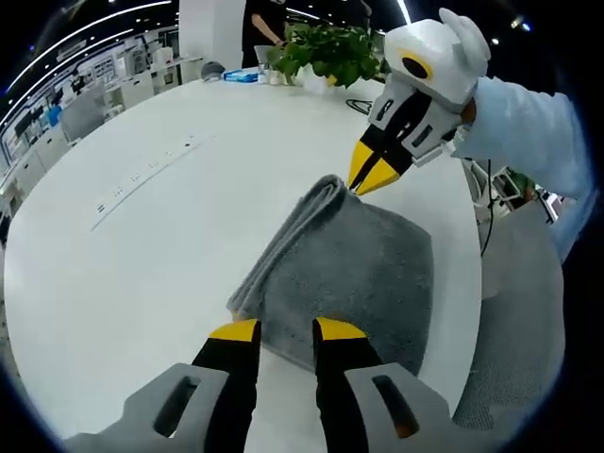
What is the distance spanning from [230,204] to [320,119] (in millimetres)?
343

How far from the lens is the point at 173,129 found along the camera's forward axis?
359 millimetres

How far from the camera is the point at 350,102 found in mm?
587

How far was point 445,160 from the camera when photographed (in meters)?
0.46

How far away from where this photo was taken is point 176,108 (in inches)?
17.58

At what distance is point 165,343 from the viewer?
13.8 centimetres

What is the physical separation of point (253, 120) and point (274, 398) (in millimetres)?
483

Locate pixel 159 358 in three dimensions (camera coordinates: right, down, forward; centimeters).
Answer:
(-12.8, 12.1, 12.7)

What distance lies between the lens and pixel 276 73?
56.6cm

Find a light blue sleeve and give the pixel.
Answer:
[528,123]

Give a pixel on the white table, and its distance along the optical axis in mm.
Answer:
(142, 274), 172 mm

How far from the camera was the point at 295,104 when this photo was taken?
1.612ft

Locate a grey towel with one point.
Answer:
(354, 264)

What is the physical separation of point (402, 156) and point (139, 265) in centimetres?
29.7

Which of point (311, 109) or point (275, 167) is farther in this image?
point (311, 109)

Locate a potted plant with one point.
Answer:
[330,52]

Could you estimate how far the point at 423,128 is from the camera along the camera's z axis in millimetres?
134

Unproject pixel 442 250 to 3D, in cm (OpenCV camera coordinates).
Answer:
(22.5, 3.1, 24.5)

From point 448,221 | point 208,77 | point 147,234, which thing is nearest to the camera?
point 147,234

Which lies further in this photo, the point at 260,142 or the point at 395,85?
the point at 260,142

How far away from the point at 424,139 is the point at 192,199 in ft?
0.91

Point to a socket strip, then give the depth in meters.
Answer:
(142, 175), 0.263 meters
